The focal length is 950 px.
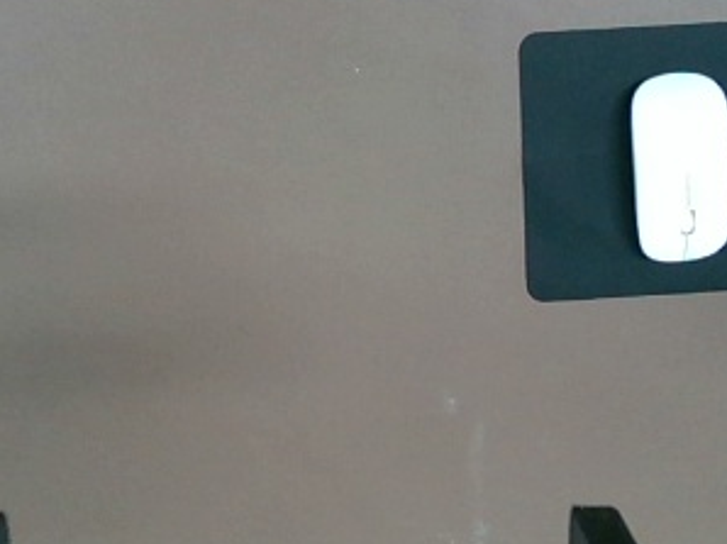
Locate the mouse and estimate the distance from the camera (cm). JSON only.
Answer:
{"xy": [684, 164], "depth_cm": 54.6}

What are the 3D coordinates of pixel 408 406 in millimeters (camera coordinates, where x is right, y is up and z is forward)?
(28, -81, 597)

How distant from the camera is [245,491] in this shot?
61.0 cm

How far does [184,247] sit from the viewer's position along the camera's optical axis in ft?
1.86

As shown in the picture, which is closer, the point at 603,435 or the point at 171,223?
the point at 171,223

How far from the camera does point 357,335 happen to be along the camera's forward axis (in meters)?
0.58

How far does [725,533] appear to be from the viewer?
623mm

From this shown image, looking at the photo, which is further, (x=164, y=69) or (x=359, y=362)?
(x=359, y=362)

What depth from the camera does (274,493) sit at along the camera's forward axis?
61.0 centimetres

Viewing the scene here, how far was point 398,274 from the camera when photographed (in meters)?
0.57

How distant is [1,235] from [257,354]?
0.557 feet

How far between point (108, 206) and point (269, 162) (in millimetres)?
100

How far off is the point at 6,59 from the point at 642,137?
0.37m

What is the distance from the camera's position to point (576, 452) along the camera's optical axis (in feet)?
1.99

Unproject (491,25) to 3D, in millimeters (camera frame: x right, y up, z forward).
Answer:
(74, 143, 537)

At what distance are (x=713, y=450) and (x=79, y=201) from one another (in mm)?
420

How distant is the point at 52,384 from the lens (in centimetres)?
58.9
